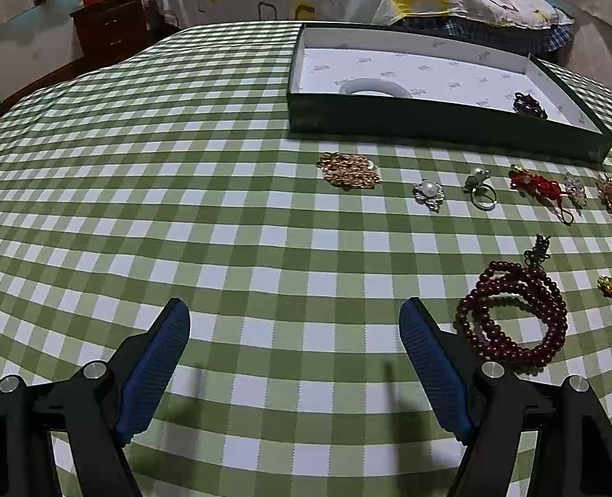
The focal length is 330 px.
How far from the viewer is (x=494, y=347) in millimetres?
135

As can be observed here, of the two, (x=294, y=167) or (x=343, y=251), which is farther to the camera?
(x=294, y=167)

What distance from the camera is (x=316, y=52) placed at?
0.352 metres

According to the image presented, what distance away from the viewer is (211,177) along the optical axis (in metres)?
0.216

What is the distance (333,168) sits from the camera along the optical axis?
0.700 feet

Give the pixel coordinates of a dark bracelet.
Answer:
[530,104]

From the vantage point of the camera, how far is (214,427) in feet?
0.402

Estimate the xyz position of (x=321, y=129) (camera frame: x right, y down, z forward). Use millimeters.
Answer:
(12, -91, 241)

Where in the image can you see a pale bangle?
(374, 87)

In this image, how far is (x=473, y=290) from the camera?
15.5 cm

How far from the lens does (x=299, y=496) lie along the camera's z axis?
105 millimetres

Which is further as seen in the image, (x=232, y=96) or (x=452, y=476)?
(x=232, y=96)

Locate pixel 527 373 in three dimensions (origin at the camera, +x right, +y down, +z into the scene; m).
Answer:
(0.112, 0.067, 0.131)

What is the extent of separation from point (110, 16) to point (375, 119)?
83.04 inches

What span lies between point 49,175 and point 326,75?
0.957 feet

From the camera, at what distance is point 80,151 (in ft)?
0.798

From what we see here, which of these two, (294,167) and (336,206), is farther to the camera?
(294,167)

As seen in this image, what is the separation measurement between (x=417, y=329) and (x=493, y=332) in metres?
0.074

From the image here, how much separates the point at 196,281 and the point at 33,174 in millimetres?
226
